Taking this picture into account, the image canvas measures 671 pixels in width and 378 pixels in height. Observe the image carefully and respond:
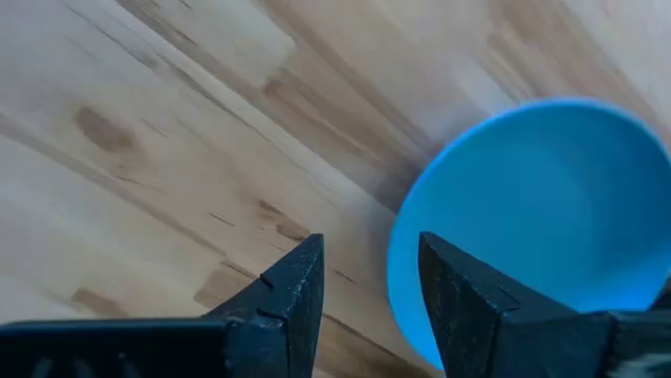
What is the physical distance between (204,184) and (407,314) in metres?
0.155

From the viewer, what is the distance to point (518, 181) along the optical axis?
235 millimetres

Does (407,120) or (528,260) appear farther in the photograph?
(528,260)

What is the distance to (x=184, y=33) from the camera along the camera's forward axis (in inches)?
7.35

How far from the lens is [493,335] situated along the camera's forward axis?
0.210ft

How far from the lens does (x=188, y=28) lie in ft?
0.611

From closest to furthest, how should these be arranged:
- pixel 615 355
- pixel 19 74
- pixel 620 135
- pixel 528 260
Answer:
pixel 615 355
pixel 19 74
pixel 620 135
pixel 528 260

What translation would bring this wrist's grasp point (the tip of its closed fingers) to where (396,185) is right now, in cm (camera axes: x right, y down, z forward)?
(2.6, -2.1, 11.8)

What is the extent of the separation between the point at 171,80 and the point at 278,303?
0.176 metres

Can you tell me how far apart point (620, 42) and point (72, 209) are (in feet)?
1.182

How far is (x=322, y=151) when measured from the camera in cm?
21.5

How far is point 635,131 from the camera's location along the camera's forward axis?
20.2 cm

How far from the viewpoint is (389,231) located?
237 mm

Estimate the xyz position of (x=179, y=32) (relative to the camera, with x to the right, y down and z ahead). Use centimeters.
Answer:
(-9.0, -8.7, 18.6)

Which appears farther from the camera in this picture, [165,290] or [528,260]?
[528,260]

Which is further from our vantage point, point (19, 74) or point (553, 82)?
point (553, 82)

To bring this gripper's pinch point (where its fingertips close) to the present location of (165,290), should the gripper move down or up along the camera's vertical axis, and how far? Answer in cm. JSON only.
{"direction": "down", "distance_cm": 5.0}

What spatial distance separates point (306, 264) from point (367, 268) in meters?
0.169

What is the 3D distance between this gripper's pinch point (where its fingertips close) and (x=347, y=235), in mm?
126

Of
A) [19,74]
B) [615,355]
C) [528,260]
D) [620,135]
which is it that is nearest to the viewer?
[615,355]

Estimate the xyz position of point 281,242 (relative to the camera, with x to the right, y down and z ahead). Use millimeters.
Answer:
(-41, 35, 230)

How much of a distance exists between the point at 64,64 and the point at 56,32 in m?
0.016

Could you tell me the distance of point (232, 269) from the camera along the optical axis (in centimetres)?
23.1

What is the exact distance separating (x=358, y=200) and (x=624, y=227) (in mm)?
191

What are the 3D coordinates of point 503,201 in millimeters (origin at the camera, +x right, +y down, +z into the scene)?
(114, 8, 239)

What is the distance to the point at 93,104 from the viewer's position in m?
0.192

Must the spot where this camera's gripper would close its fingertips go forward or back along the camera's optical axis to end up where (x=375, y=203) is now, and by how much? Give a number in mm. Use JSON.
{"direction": "forward", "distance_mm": 120}
